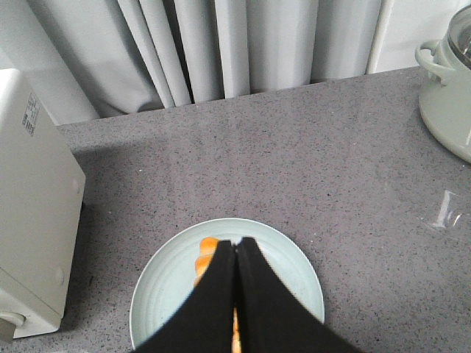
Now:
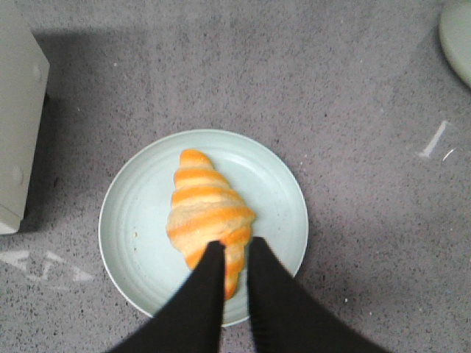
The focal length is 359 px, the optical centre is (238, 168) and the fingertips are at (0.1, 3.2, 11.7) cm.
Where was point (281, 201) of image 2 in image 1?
[296, 279]
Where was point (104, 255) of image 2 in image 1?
[135, 345]
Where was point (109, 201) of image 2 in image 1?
[138, 293]
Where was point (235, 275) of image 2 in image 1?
out of view
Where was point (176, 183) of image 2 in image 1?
[197, 271]
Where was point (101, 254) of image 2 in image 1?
[133, 346]
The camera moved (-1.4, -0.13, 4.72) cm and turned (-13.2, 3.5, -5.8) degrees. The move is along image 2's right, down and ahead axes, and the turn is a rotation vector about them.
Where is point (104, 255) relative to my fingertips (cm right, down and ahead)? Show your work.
In image 1: (135, 345)
Lens distortion: small, but the shift is too small to rely on once the turn is undone
Estimated depth ≈ 33.0 cm
Right of the camera ≈ -12.2 cm
Down from the camera ≈ 7.9 cm
Offset = (right, down, depth) − fingertips = (-12.2, 7.9, 33.0) − (0.1, 3.2, 11.7) = (-12.3, 4.7, 21.3) cm
Between the fingers? no
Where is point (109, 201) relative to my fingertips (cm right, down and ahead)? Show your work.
In image 1: (138, 293)
Lens distortion: small
With the camera's turn undone = (138, 293) rotated by (13.2, -3.5, 5.8) degrees = (112, 196)
Disparity in y = 196 − 201 = -5 px, too small to triangulate
Estimated depth ≈ 35.4 cm
Right of the camera = (x − centre x) × depth / focal length = (109 − 238) × 35.4 / 359 = -12.7 cm
Down from the camera = (y − centre y) × depth / focal length = (201 − 168) × 35.4 / 359 = 3.3 cm
Offset = (right, down, depth) − fingertips = (-12.7, 3.3, 35.4) − (0.1, 3.2, 11.7) = (-12.8, 0.1, 23.7) cm
Between the fingers? no
